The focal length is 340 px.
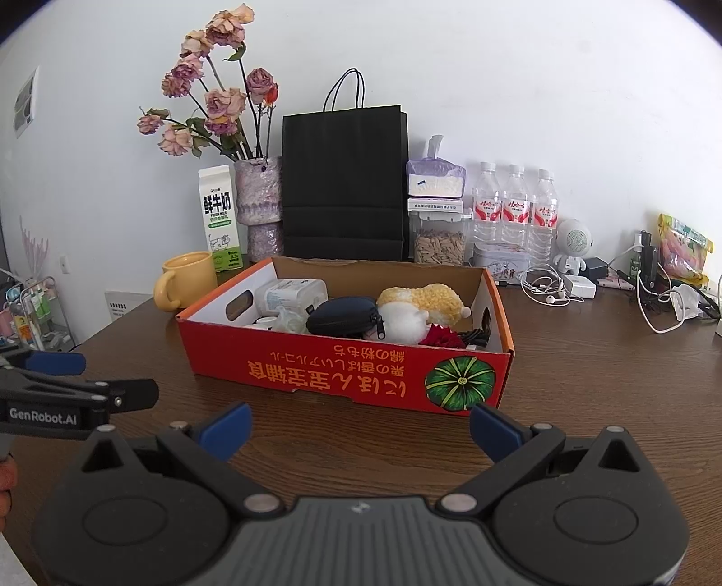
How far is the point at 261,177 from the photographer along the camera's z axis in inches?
24.80

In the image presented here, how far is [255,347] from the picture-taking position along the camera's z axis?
0.984 feet

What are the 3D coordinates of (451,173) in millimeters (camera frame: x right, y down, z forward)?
(156, -267, 530)

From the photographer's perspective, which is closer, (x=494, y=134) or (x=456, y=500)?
(x=456, y=500)

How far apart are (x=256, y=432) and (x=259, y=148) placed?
0.575 m

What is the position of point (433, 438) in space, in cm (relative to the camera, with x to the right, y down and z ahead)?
(5.9, 9.4, 26.4)

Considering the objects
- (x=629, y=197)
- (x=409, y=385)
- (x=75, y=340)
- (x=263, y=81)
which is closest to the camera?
(x=409, y=385)

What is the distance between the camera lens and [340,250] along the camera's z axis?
664 millimetres

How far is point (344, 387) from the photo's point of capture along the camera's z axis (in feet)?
0.976

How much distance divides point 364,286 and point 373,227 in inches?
7.41

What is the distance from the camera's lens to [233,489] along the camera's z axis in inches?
2.27

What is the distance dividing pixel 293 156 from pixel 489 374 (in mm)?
572

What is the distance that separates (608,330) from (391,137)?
0.492 m

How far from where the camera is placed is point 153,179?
819 mm

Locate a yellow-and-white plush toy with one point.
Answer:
(422, 304)

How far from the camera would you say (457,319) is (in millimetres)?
374

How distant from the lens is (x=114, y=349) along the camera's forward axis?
0.400m

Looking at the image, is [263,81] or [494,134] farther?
[494,134]
